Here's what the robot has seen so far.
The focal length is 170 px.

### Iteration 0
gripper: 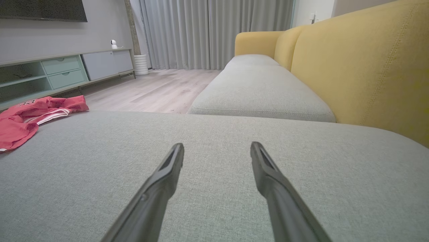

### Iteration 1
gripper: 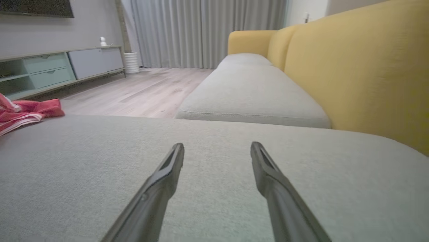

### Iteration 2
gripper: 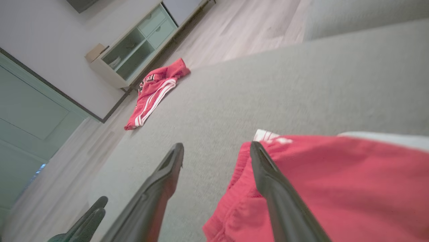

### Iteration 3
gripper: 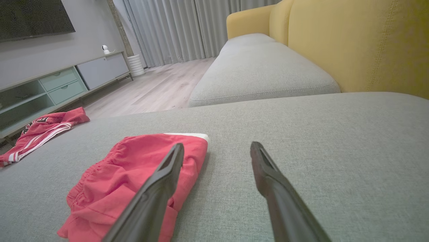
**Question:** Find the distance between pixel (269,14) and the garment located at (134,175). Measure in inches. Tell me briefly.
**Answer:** About 110.3 inches, straight-line.

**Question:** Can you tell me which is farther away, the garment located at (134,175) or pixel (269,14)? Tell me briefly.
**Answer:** pixel (269,14)

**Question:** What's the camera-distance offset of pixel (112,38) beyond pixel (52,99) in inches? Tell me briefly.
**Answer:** Just about 47.7 inches.

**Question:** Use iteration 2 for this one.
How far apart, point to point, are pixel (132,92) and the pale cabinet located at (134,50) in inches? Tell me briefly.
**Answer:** About 19.6 inches, straight-line.

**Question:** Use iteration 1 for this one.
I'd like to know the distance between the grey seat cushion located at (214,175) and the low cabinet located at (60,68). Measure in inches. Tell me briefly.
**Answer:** About 96.5 inches apart.

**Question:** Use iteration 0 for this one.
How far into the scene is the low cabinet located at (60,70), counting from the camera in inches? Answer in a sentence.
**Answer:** The low cabinet located at (60,70) sits about 68.4 inches away.

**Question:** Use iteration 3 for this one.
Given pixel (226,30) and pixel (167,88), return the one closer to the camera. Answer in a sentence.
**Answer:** It's pixel (167,88).

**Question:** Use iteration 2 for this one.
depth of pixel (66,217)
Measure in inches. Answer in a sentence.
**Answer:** That's 47.5 inches.

